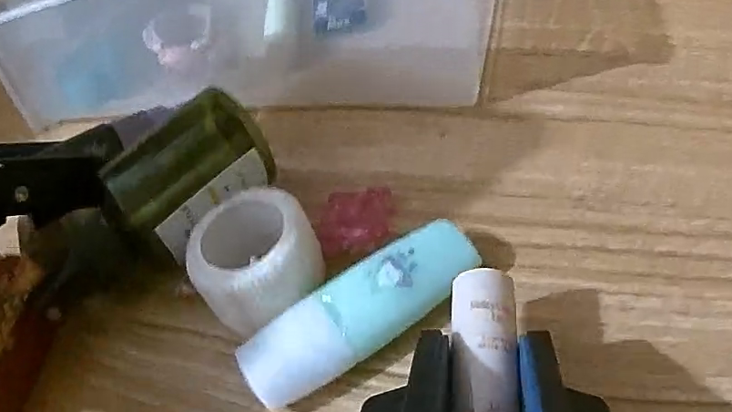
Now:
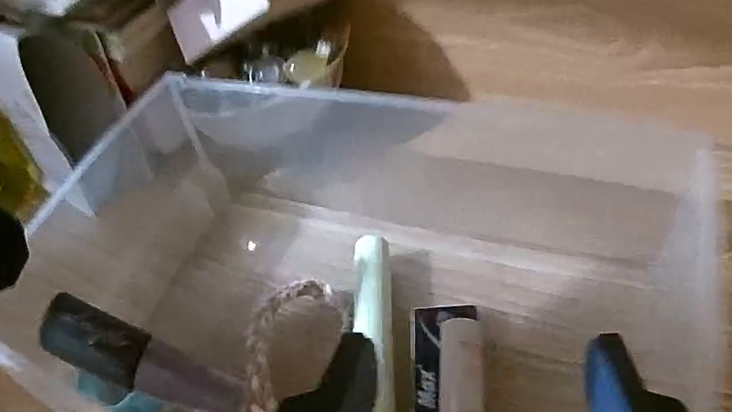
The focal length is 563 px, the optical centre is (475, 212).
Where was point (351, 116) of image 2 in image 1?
out of view
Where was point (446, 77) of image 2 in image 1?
out of view
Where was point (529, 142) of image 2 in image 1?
out of view
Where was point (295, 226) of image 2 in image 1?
out of view
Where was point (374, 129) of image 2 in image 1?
out of view
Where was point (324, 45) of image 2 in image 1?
out of view
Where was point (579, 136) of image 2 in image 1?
out of view
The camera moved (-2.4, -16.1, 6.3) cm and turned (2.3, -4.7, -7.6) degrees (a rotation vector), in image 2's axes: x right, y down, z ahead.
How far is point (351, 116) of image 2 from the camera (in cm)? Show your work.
In image 1: out of view, so can't triangulate
Depth ≈ 23.2 cm
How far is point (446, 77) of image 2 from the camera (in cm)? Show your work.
In image 1: out of view, so can't triangulate
Depth ≈ 33.6 cm
